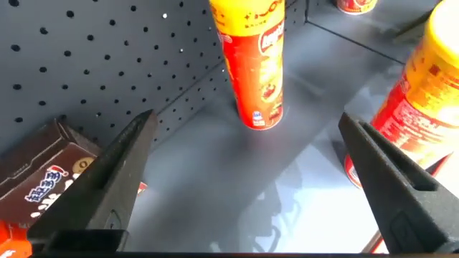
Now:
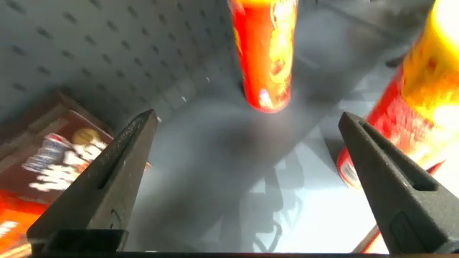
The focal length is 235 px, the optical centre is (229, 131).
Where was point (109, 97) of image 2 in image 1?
[106, 123]
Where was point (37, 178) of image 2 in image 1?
[38, 207]
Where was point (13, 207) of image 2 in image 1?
[14, 237]
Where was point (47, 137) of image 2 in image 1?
[49, 169]
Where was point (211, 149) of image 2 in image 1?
[208, 168]
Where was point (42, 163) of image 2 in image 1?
[43, 193]
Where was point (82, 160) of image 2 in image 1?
hidden
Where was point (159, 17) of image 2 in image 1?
[153, 46]
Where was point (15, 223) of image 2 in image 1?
[15, 252]
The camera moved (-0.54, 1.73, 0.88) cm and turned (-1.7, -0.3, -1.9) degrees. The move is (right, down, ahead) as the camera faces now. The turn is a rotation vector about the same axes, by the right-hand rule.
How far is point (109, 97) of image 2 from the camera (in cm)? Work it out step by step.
In image 1: (106, 123)
Lens distortion: small
Without the rotation = (106, 123) rotated by (1.7, 0.3, 1.9) degrees = (108, 112)
Shift in y = 112 - 97 = 15 px
Pixels from centre = 112 - 131 = -19 px
Depth = (focal length × move down - pixels from centre × move ahead) / shift = (235 × 1.73 - (-19) × 0.88) / 15 = (406.55 - (-16.72)) / 15 = 423.27 / 15 = 28.2 cm
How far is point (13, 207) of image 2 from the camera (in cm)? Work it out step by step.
In image 1: (14, 237)
Lens distortion: small
Without the rotation = (14, 237) rotated by (1.7, 0.3, 1.9) degrees = (16, 221)
Shift in y = 221 - 207 = 14 px
Pixels from centre = 221 - 131 = 90 px
Depth = (focal length × move down - pixels from centre × move ahead) / shift = (235 × 1.73 - 90 × 0.88) / 14 = (406.55 - 79.2) / 14 = 327.35 / 14 = 23.4 cm
